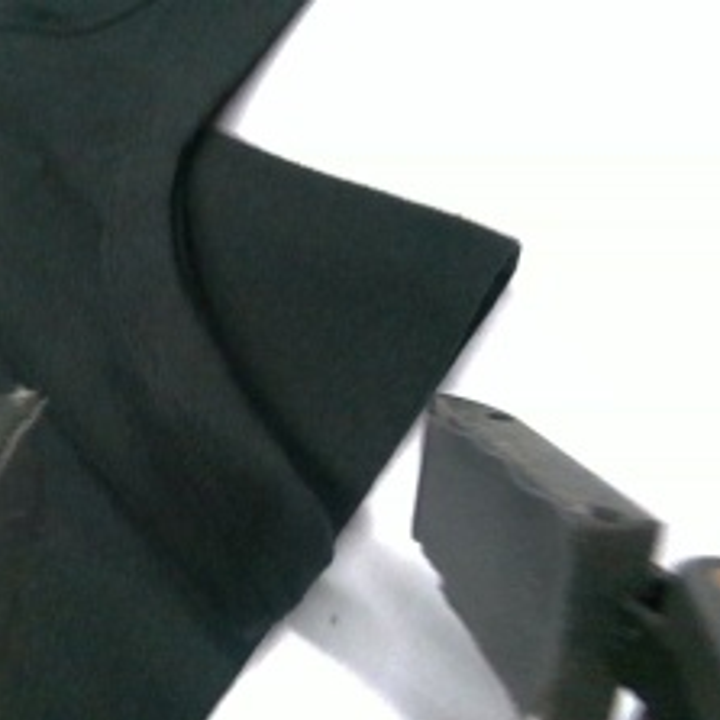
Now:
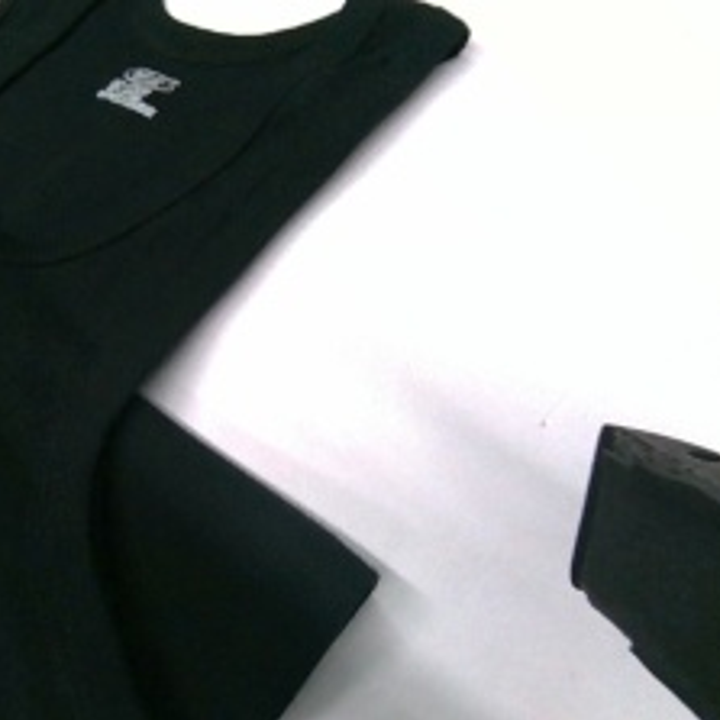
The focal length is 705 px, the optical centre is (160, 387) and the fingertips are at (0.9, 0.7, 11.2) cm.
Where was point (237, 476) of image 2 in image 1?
[334, 184]
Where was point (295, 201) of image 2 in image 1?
out of view
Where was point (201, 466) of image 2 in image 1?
[291, 179]
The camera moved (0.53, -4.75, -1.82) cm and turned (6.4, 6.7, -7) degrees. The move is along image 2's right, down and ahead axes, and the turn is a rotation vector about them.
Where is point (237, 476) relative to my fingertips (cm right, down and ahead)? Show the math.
Match in image 1: (334, 184)
Lens distortion: small
With the camera's turn undone = (334, 184) rotated by (-6.4, -6.7, 7) degrees = (263, 287)
Disparity in y = 287 - 476 = -189 px
Pixels from centre = 287 - 387 = -100 px
Depth = (focal length × move down - pixels from centre × move ahead) / disparity = (705 × (-4.75) - (-100) × (-1.82)) / (-189) = (-3348.75 - 182) / (-189) = -3530.75 / (-189) = 18.7 cm
Right of the camera = (x - centre x) × depth / focal length = (237 - 160) × 18.7 / 705 = 2.0 cm
Down from the camera = (y - centre y) × depth / focal length = (476 - 387) × 18.7 / 705 = 2.4 cm
Offset = (right, down, depth) - fingertips = (2.0, 2.4, 18.7) - (0.9, 0.7, 11.2) = (1.1, 1.7, 7.5) cm
Between the fingers? no
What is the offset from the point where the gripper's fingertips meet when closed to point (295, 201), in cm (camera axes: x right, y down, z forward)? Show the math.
Match in image 1: out of view, so can't triangulate
Depth ≈ 22.6 cm
Right of the camera = (x - centre x) × depth / focal length = (295 - 160) × 22.6 / 705 = 4.3 cm
Down from the camera = (y - centre y) × depth / focal length = (201 - 387) × 22.6 / 705 = -6.0 cm
Offset = (right, down, depth) - fingertips = (4.3, -6.0, 22.6) - (0.9, 0.7, 11.2) = (3.4, -6.7, 11.4) cm
Between the fingers? no
